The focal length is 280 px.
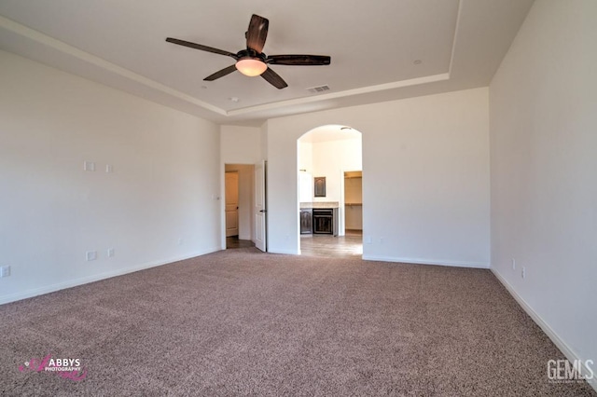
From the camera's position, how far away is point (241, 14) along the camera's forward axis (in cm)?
281

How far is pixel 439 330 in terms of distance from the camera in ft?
8.09

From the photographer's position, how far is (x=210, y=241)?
6.36 m

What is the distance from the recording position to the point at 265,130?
638cm

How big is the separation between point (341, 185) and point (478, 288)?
569 cm

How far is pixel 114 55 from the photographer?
3.56 m

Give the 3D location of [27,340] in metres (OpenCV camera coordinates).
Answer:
(-2.28, 1.20, 2.37)

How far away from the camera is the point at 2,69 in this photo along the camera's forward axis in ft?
10.7

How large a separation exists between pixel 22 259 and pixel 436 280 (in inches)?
208

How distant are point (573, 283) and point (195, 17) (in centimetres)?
393

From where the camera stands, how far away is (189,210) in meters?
5.86

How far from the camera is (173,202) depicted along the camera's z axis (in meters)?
5.50

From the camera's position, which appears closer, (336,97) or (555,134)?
(555,134)

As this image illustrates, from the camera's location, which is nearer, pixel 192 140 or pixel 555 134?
pixel 555 134

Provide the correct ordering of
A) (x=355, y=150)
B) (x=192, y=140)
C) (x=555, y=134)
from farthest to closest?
(x=355, y=150) > (x=192, y=140) > (x=555, y=134)

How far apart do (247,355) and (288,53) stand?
3404 mm

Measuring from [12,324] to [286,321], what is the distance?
103 inches

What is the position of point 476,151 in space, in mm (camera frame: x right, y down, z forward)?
(2895, -767, 4590)

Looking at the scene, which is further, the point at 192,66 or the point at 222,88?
the point at 222,88

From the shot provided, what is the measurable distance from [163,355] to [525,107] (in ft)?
12.9

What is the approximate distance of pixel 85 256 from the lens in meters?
4.05

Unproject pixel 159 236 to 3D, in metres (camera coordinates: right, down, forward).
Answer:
(-2.56, 0.69, 5.18)

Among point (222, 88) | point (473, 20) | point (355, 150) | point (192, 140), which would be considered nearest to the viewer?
point (473, 20)
